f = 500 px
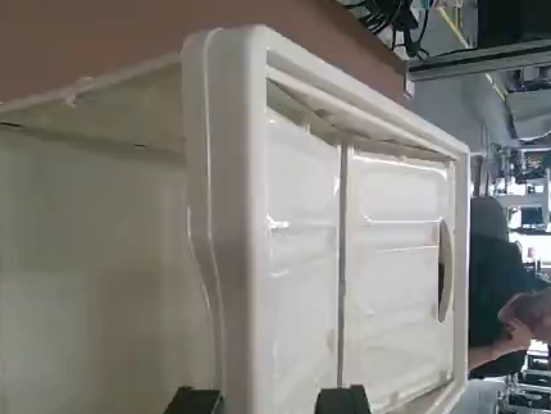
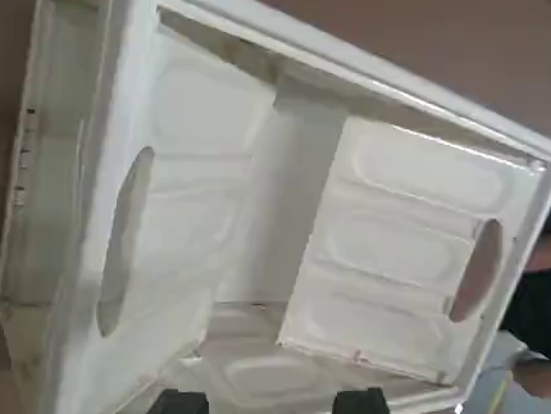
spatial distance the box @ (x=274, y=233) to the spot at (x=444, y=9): 35.2 cm
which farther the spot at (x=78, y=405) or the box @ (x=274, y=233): the box @ (x=274, y=233)
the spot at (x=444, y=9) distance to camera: 62.1 cm
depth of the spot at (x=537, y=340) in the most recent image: 128.2 cm
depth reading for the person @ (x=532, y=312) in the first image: 127.8 cm
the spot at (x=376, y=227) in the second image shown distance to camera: 44.5 cm
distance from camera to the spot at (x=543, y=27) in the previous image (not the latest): 454.8 cm
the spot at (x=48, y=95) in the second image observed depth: 40.9 cm
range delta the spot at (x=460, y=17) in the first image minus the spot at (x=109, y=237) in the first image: 419.3 cm
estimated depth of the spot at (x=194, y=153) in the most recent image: 31.6 cm
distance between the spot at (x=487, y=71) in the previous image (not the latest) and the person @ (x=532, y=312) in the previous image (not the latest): 65.8 cm
